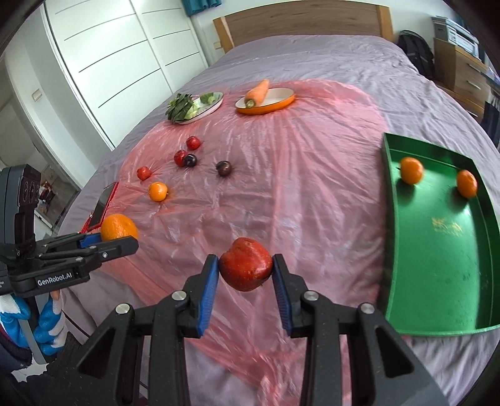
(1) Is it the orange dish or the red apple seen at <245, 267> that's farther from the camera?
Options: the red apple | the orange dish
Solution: the orange dish
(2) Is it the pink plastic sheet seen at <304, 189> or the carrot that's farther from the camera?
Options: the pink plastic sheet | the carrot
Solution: the carrot
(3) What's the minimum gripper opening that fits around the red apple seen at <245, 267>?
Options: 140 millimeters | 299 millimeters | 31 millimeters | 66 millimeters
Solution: 31 millimeters
